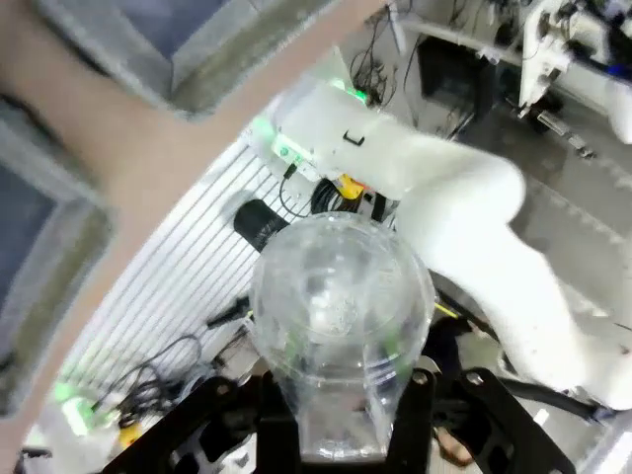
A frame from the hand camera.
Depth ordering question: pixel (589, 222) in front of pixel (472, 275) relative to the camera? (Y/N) N
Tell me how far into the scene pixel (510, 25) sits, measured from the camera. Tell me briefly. The depth is 2181 mm.
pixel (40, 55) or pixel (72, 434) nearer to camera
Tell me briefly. Closer: pixel (40, 55)
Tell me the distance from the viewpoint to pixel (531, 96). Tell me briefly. I'd say 1332 mm.
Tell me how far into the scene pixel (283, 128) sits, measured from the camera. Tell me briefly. I'd say 580 mm.
